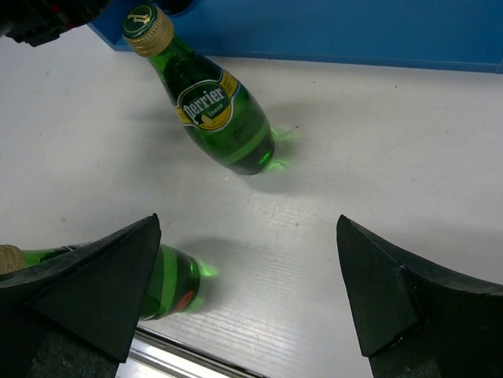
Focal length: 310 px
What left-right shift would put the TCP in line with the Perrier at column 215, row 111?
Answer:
Left by 2.7 cm
